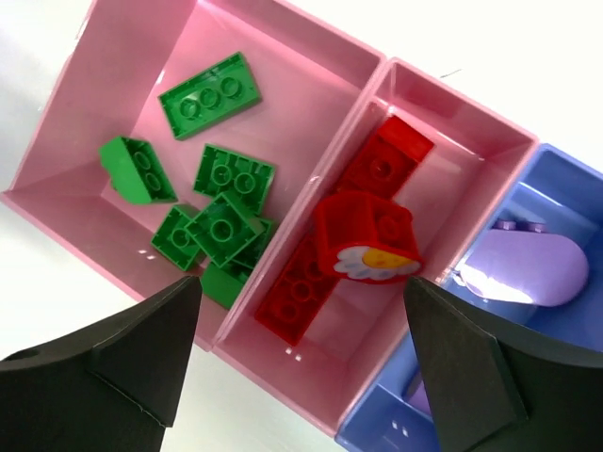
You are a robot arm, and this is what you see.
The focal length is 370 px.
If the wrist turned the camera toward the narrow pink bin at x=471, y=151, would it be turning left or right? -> right
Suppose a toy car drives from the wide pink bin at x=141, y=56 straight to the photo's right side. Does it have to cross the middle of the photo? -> yes
